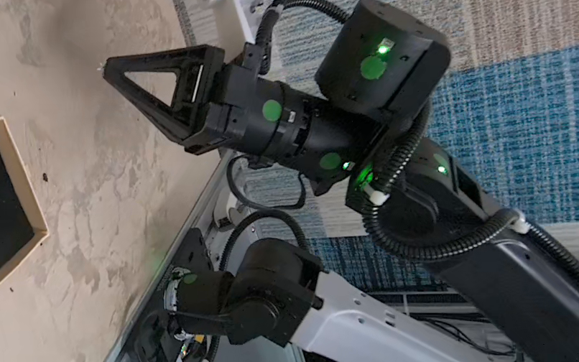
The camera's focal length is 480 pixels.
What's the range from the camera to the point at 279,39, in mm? 663 mm.
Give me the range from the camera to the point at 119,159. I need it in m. 0.442 m.
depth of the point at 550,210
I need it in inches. 28.8 in.
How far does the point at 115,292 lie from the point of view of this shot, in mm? 411 mm.
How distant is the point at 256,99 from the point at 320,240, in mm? 461 mm.
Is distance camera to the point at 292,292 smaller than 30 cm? No.
